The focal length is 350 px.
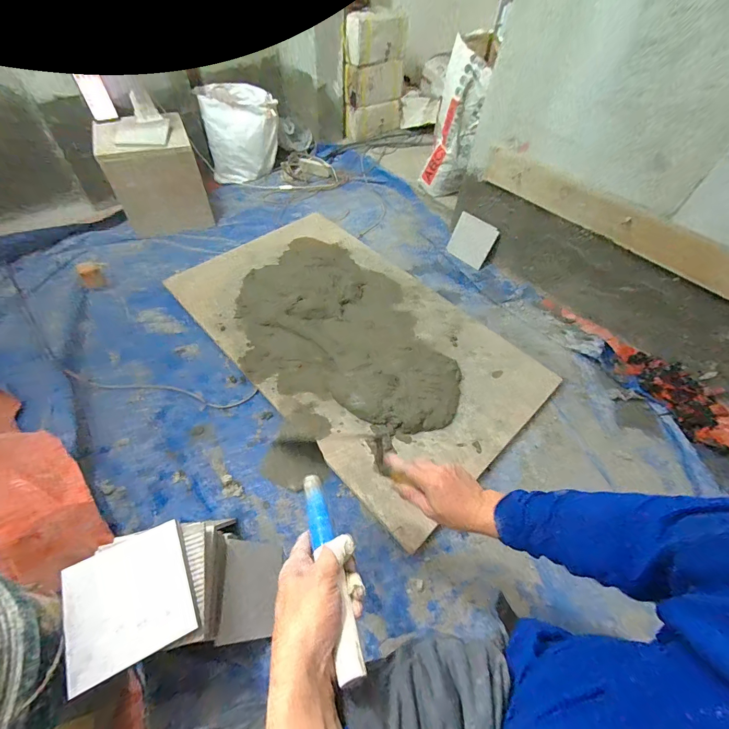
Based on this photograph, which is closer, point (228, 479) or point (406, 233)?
point (228, 479)

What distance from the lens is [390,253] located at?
1406 mm

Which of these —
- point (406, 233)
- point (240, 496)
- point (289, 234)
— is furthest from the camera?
point (406, 233)

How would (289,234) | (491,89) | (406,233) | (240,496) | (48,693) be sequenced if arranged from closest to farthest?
(48,693), (240,496), (491,89), (289,234), (406,233)

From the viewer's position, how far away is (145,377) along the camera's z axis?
0.990 m

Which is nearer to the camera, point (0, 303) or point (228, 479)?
point (228, 479)

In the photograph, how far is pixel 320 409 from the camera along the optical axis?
0.909 meters

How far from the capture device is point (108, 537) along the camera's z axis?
2.216 feet

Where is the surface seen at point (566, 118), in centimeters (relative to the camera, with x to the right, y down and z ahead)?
(57.6, -70.2, 99.3)

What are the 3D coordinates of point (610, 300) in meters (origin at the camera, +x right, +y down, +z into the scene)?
(0.790, -0.206, 1.120)

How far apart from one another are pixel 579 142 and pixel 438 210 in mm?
634

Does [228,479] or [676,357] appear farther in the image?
[676,357]

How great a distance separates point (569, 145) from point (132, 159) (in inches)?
54.03

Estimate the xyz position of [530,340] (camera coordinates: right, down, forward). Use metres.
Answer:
(0.548, -0.079, 1.151)

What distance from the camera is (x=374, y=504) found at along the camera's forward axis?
2.536 feet

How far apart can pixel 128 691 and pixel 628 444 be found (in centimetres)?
118.8

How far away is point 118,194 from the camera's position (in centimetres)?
120.7

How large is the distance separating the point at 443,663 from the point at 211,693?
1.495 ft

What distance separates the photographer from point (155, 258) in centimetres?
129.9

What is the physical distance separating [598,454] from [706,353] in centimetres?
48.7

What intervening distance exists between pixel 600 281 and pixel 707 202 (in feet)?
1.045

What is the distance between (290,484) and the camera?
0.477 meters

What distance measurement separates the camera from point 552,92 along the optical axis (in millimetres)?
977
